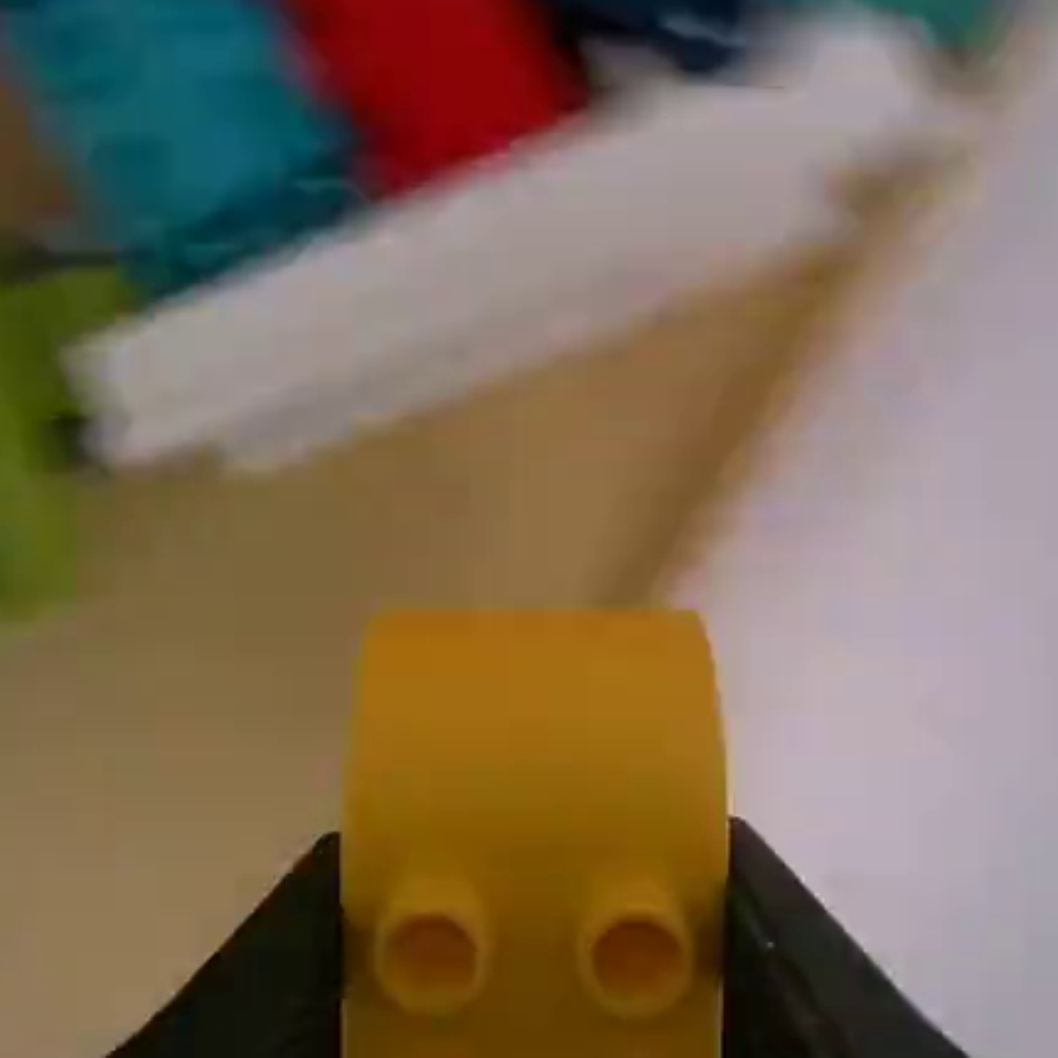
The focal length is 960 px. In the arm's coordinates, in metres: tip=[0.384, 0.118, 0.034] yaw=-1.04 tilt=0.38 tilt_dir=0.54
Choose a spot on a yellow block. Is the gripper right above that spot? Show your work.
Yellow block: pixel (535, 754)
Where the gripper would land: (535, 877)
Error right in the image ≈ 0.000 m
Error up in the image ≈ 0.016 m
Image right, in the arm's axes = (cos(yaw), sin(yaw)) = (cos(-1.04), sin(-1.04)) = (0.506, -0.862)
Image up, in the arm's axes = (-sin(yaw), cos(yaw)) = (0.862, 0.506)
Move = error right × image right + error up × image up = 0.000 × (0.506, -0.862) + 0.016 × (0.862, 0.506) = (0.014, 0.008) m
Goal = tip + move = (0.384, 0.118) + (0.014, 0.008) = (0.398, 0.126) m
Length of the move = √(0.014² + 0.008²) = 0.016 m
Lined up (within 0.02 m)? 0.016 < 0.02, so yes
